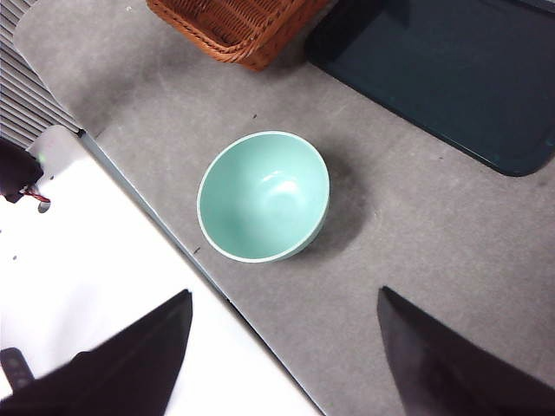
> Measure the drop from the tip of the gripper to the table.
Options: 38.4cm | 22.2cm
22.2cm
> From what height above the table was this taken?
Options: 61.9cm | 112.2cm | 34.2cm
34.2cm
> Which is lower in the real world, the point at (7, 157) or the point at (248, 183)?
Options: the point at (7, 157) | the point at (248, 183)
the point at (248, 183)
